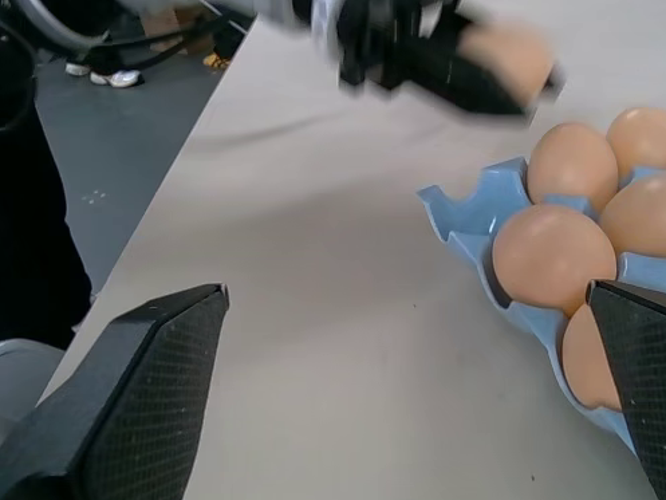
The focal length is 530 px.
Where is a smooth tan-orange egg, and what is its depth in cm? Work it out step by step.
Position in the image: (550, 250)
Opposite edges: (507, 294), (593, 221)
Span in pixels = sqrt((593 - 507)^2 + (294 - 221)^2) = 113 px
Real span ≈ 4.1 cm
Depth = focal length * real span / span in pixels = 530 * 4.1 / 113 = 19.2 cm
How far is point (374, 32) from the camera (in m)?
0.22
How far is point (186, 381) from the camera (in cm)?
8.1
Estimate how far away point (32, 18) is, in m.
0.28
